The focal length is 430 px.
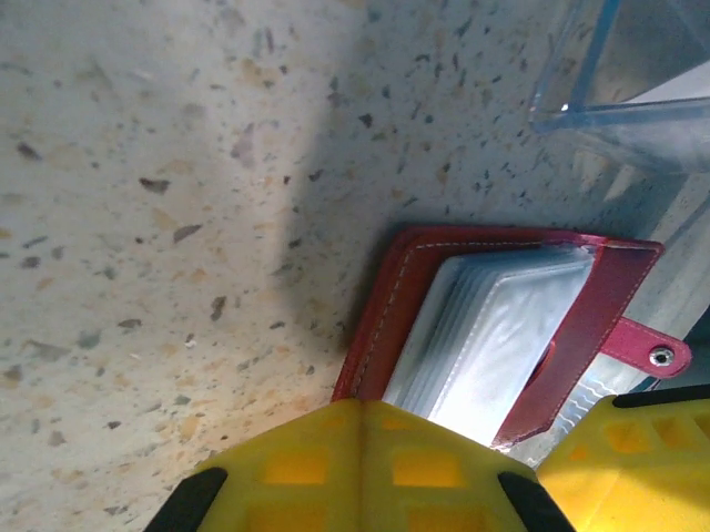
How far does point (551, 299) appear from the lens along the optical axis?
11.5cm

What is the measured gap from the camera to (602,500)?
11.4cm

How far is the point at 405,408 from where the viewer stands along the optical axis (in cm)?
9.9

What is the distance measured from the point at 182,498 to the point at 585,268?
0.112 m

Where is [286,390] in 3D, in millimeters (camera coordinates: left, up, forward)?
(14, -25, 86)

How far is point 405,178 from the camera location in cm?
7.6

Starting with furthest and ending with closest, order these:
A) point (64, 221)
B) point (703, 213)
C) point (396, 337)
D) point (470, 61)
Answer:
1. point (703, 213)
2. point (396, 337)
3. point (470, 61)
4. point (64, 221)

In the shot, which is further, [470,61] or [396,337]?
[396,337]

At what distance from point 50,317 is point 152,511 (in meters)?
0.049

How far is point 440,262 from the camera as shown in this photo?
8.9cm

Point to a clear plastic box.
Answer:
[632,78]

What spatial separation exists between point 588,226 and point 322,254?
10.8 cm

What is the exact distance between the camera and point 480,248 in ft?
0.315

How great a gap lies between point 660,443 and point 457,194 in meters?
0.091

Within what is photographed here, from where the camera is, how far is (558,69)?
0.285 ft

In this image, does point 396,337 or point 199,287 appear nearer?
point 199,287

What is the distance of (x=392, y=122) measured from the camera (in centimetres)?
6.7

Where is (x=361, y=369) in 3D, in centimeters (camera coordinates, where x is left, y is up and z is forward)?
(-0.1, -2.2, 8.9)
